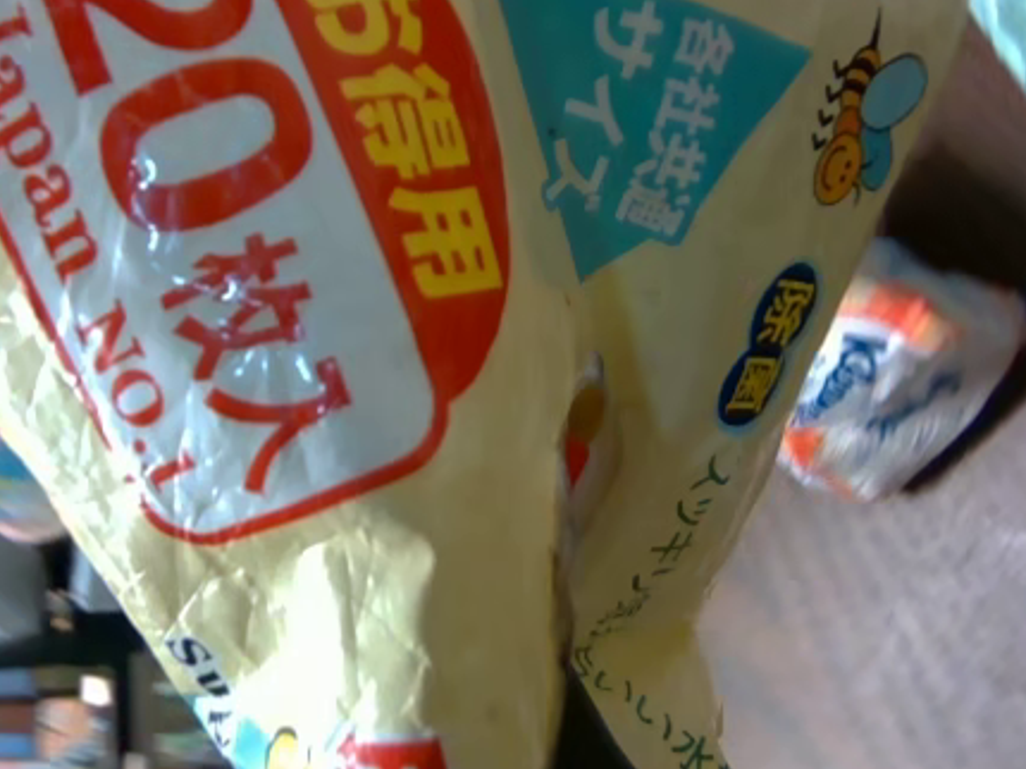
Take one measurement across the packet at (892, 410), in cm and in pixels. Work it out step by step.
Physical span ≈ 5.3 cm
Edge pixels: (852, 497), (956, 274)
Span in pixels = √((956 − 852)² + (497 − 274)²) = 246 px
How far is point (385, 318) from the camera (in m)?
0.063
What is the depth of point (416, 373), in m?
0.064
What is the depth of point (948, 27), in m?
0.087
